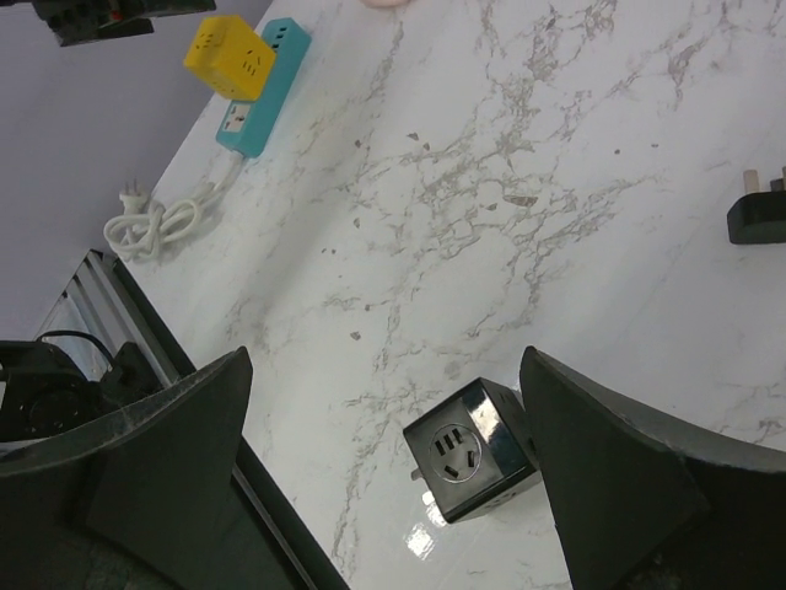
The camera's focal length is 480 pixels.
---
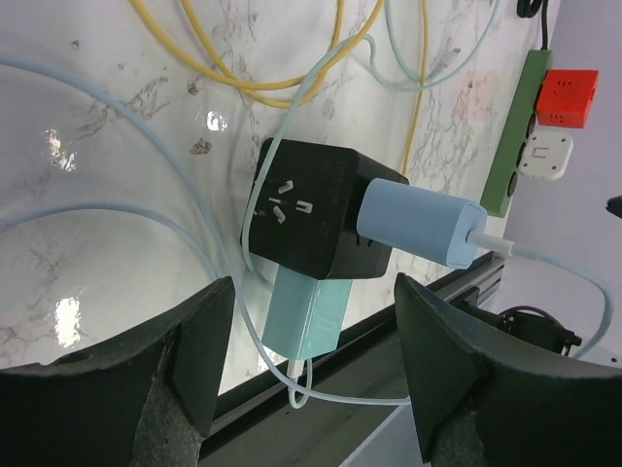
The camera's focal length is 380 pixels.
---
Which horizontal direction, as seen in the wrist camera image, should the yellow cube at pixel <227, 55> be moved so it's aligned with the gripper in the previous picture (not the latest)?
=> right
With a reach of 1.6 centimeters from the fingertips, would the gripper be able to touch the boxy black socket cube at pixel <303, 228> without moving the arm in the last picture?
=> no
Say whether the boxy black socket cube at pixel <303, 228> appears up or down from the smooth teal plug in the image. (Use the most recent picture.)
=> up
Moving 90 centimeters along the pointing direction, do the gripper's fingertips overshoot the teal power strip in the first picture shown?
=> yes
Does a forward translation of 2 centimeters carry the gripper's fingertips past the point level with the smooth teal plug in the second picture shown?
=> yes
